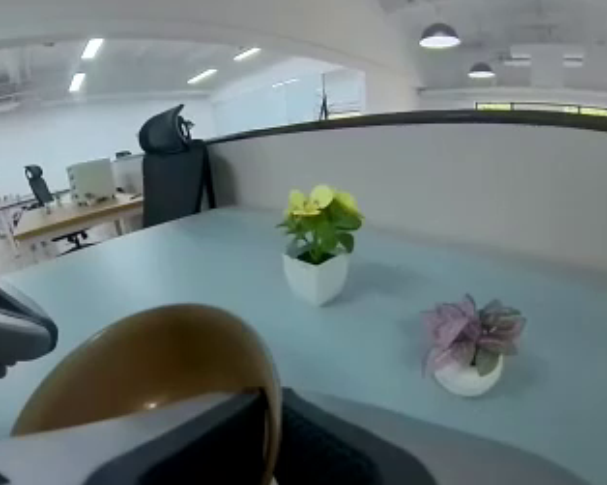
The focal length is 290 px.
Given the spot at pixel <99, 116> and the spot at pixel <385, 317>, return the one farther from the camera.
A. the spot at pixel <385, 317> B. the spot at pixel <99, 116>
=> B. the spot at pixel <99, 116>
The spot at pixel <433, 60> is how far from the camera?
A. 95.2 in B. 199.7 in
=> B. 199.7 in
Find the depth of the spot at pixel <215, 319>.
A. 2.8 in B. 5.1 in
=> B. 5.1 in
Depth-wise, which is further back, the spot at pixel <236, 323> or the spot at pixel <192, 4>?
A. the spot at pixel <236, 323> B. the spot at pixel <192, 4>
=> B. the spot at pixel <192, 4>
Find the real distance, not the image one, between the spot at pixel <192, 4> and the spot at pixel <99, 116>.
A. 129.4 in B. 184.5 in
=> A. 129.4 in
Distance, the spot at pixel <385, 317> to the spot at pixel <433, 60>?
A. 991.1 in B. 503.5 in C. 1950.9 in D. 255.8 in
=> D. 255.8 in
